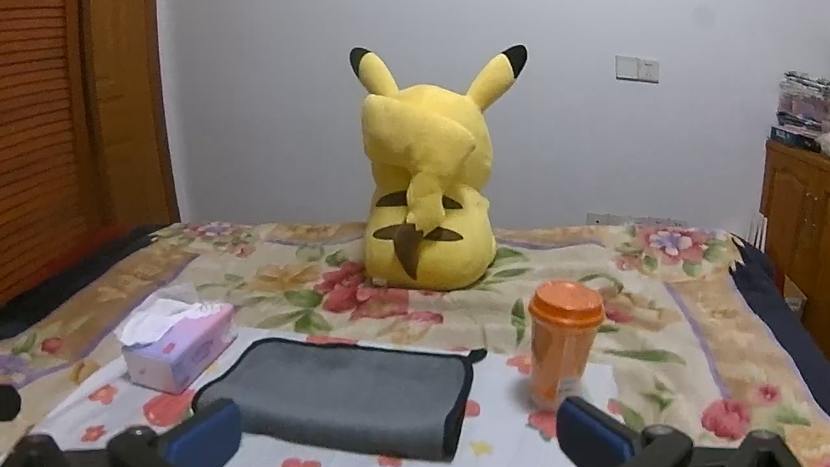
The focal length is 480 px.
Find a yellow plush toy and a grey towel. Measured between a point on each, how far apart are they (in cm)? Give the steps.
Yellow plush toy: pixel (425, 135), depth: about 73.7 cm
Grey towel: pixel (368, 400), depth: about 52.3 cm
Gap across the image: about 37.7 cm
Depth gap = 73.7 - 52.3 = 21.4 cm
Straight-line distance = sqrt(gap across the image^2 + depth gap^2) = sqrt(37.7^2 + 21.4^2) = 43.4 cm
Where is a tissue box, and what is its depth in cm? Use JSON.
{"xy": [167, 365], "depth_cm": 53.0}
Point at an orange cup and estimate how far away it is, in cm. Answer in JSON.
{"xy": [566, 312], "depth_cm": 46.0}
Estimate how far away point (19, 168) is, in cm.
73.5
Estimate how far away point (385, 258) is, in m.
0.832
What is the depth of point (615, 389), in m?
0.542
